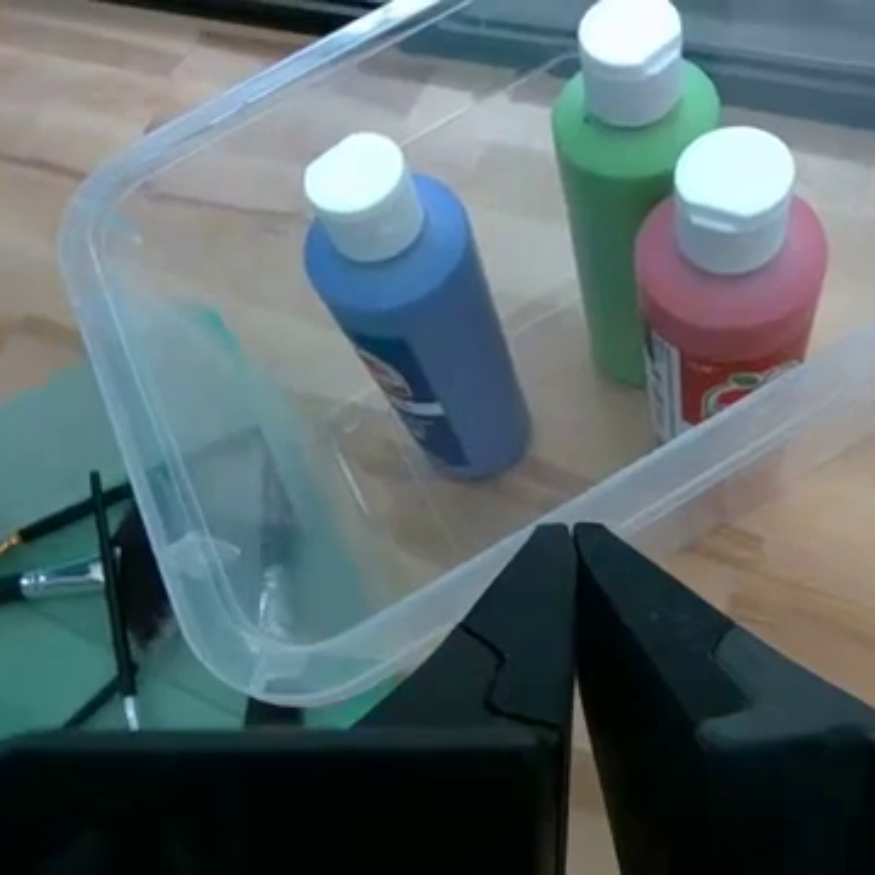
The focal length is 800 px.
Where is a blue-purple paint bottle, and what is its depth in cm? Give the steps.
Location: (392, 258)
Opposite edges: (357, 348), (481, 267)
Span in the image = sqrt((481 - 357)^2 + (348 - 267)^2) = 148 px
Physical span ≈ 4.5 cm
Depth = focal length * physical span / span in the image = 800 * 4.5 / 148 = 24.3 cm
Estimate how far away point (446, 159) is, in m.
0.427
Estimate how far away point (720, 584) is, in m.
0.309
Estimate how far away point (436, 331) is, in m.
0.241
